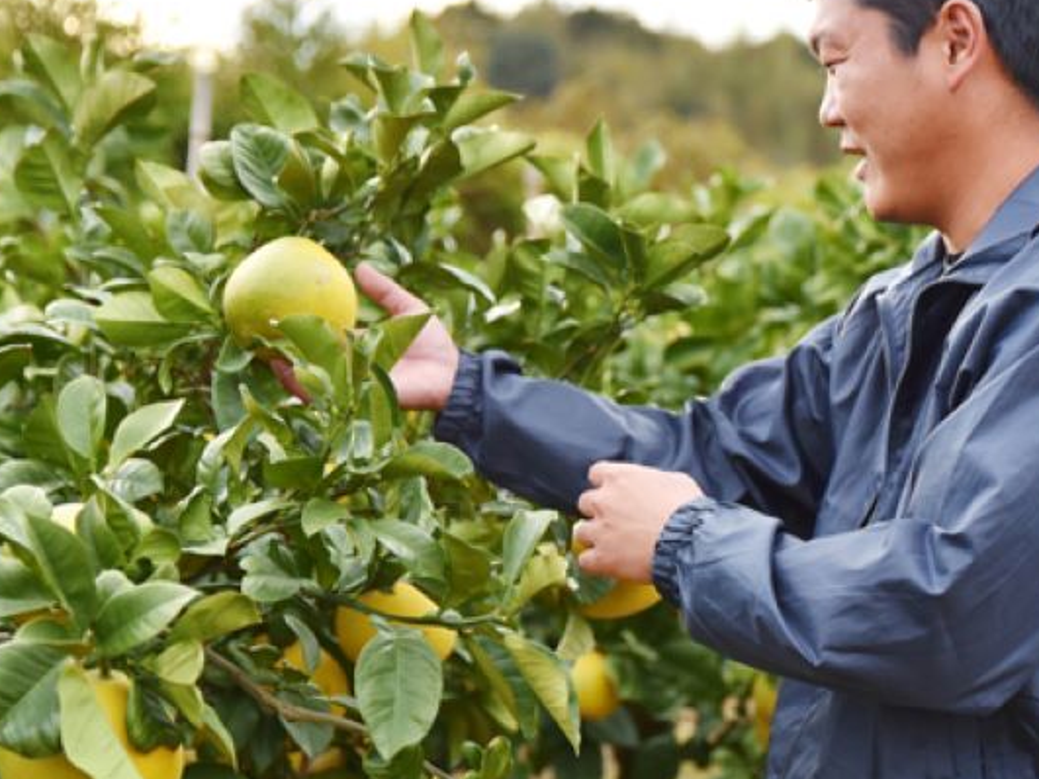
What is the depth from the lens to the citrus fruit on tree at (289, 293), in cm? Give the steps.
Edges: (220, 294), (359, 294)
Real span across the view: about 11.3 cm
Span in pixels = 359 - 220 = 139 px
Focal length: about 1850 px
Depth = focal length * real span / span in pixels = 1850 * 11.3 / 139 = 150.4 cm
